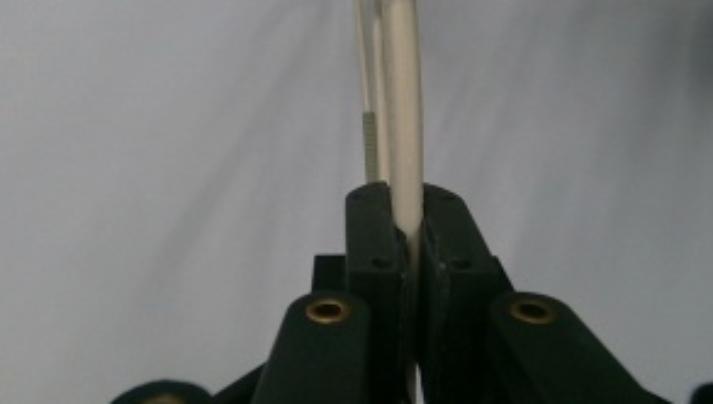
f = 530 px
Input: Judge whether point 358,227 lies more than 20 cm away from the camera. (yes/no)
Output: no
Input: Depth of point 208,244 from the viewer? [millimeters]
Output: It's 248 mm away.
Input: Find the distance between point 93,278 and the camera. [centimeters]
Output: 24.4 cm from the camera.
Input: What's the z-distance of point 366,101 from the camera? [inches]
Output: Roughly 11.1 in.
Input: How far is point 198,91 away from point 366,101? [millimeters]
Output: Approximately 99 mm.
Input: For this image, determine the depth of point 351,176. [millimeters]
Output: Its depth is about 261 mm.
